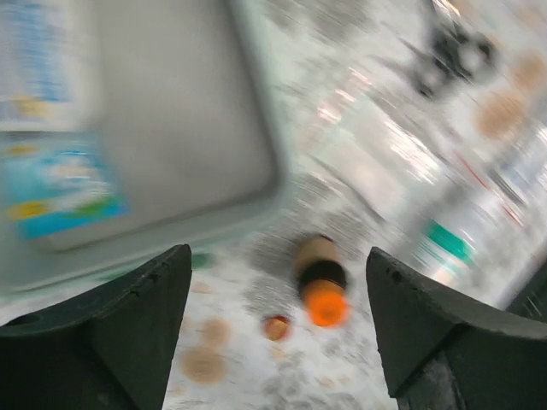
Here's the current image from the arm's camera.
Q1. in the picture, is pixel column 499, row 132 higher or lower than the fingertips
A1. Pixel column 499, row 132 is higher in the picture.

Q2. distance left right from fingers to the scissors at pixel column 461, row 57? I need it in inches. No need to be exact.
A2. It comes to 6in to the right.

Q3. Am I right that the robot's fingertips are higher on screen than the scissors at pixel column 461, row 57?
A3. No.

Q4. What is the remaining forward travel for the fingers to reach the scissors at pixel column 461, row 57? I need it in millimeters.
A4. 209mm ahead.

